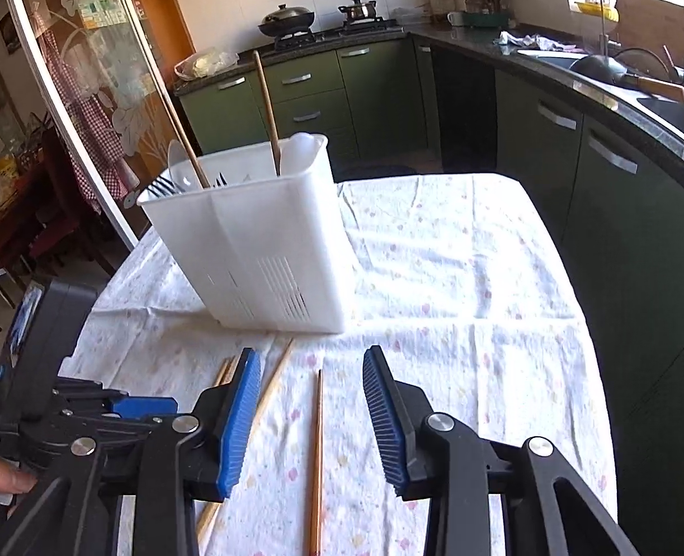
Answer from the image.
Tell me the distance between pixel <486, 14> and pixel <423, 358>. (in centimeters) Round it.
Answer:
175 centimeters
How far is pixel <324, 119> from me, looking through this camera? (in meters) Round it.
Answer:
1.70 meters
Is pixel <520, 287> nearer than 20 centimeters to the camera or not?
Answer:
no
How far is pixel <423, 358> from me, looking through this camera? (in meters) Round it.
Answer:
0.27 meters
